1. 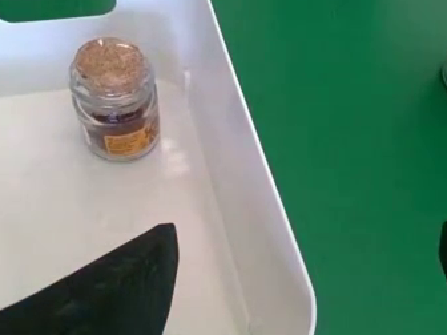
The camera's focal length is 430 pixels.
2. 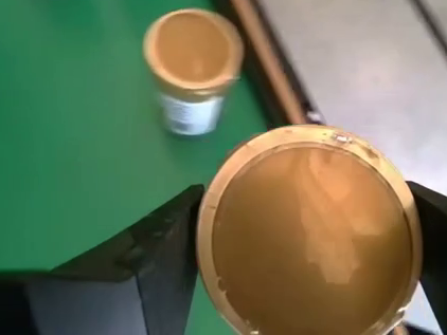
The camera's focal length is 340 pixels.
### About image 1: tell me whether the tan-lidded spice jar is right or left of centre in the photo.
Left

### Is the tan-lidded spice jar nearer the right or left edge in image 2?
Right

